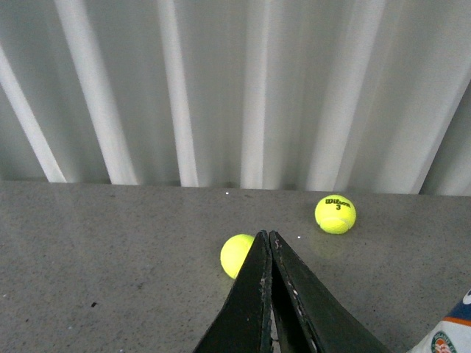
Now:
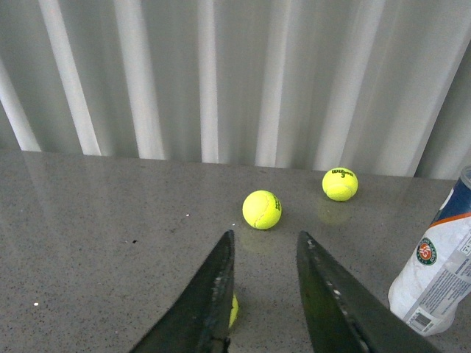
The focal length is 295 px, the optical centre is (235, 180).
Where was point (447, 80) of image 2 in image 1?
[460, 89]
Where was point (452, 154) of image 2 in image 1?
[463, 168]
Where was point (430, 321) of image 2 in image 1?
out of view
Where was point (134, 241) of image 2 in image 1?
[93, 304]
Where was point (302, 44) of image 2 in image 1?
[286, 52]
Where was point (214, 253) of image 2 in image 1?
on the gripper
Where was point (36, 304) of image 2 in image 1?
out of view
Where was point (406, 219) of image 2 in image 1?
[412, 254]
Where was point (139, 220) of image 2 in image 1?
[102, 273]
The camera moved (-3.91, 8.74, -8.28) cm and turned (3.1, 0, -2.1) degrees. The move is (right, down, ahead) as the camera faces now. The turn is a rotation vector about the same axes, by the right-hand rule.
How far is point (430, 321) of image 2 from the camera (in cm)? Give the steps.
Same point in image 1: out of view, so can't triangulate
Depth by eye ≈ 34.1 cm
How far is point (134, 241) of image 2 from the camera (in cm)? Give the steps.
Same point in image 1: (93, 304)
Lens distortion: small
Corrected for the turn = (93, 304) rotated by (-3.1, 0, 2.1) degrees = (85, 318)
Shift in y = 318 - 241 = 77 px
Pixels from centre = 318 - 180 = 138 px
Depth = (focal length × move down - pixels from centre × move ahead) / shift = (295 × 8.74 - 138 × (-8.28)) / 77 = (2578.3 - (-1142.64)) / 77 = 3720.94 / 77 = 48.3 cm
